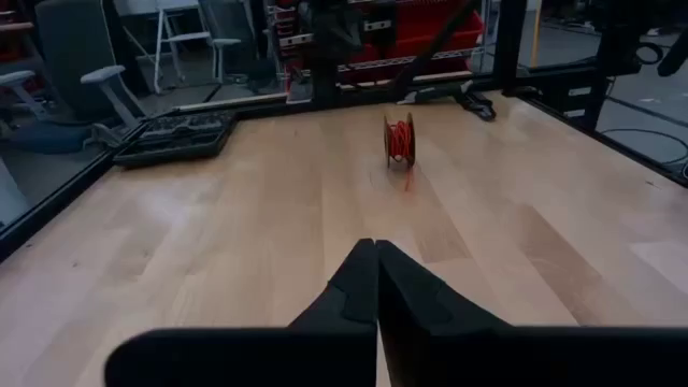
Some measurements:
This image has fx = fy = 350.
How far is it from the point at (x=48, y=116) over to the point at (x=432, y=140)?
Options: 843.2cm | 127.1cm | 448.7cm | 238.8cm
238.8cm
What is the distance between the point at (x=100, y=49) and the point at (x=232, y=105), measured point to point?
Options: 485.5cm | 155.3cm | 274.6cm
155.3cm
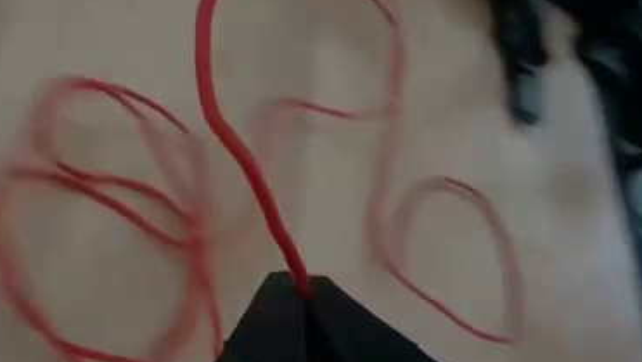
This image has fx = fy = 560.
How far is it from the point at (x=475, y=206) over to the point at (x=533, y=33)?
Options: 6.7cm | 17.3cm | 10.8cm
17.3cm
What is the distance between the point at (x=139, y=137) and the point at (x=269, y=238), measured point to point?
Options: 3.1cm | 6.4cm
6.4cm
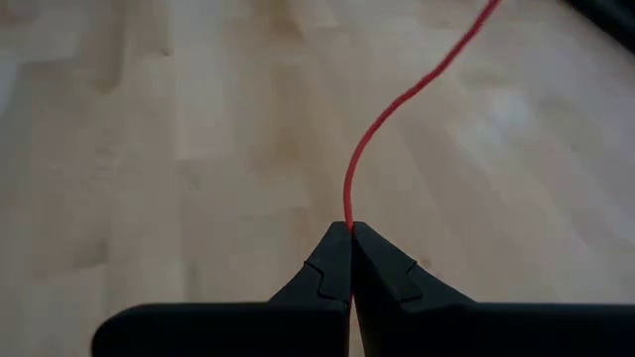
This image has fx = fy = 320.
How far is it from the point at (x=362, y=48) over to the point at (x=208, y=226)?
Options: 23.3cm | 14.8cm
23.3cm
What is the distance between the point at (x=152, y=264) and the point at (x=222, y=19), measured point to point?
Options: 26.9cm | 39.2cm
26.9cm
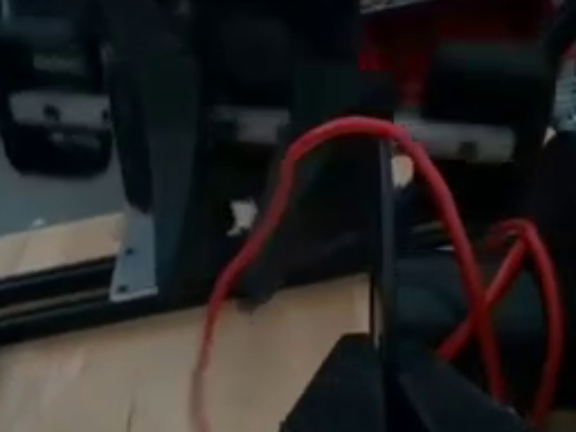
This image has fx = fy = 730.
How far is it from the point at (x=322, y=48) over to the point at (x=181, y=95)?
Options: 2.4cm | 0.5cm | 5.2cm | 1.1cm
5.2cm
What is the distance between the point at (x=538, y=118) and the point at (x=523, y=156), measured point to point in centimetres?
1.4cm.
